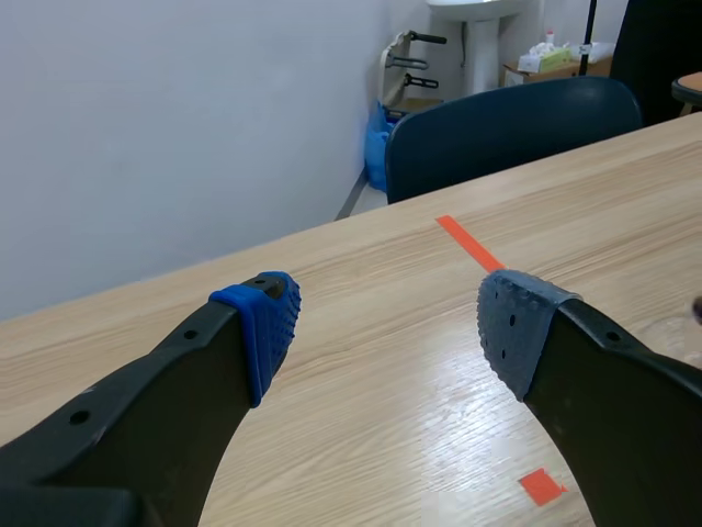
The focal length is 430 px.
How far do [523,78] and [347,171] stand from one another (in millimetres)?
1082

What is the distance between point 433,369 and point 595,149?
472 mm

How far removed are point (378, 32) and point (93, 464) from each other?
8.163 feet

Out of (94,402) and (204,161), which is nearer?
(94,402)

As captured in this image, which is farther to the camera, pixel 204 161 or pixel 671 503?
pixel 204 161

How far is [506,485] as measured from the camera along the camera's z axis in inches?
11.38

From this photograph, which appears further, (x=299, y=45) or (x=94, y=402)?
(x=299, y=45)

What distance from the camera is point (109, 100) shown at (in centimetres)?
71.5

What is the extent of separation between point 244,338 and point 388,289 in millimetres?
354

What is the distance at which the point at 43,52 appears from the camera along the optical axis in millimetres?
612

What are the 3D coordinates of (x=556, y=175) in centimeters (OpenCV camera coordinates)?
(27.9, -13.4, 59.2)

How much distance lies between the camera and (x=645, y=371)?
76 mm

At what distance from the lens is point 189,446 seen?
89 millimetres

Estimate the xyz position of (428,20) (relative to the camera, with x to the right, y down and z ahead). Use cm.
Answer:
(41.1, -140.1, 237.5)

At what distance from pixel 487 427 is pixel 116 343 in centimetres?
37.2

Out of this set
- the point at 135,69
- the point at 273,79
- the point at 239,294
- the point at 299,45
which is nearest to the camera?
the point at 239,294

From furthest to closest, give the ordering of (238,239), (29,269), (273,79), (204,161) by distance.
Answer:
(273,79)
(238,239)
(204,161)
(29,269)

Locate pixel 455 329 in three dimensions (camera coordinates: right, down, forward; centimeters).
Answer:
(9.5, 5.4, 40.2)

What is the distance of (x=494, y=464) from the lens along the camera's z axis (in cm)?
30.1

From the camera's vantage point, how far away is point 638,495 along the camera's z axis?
8.0 centimetres

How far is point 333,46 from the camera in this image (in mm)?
1629

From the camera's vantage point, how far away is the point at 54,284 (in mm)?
644

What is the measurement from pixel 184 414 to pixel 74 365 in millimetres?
428
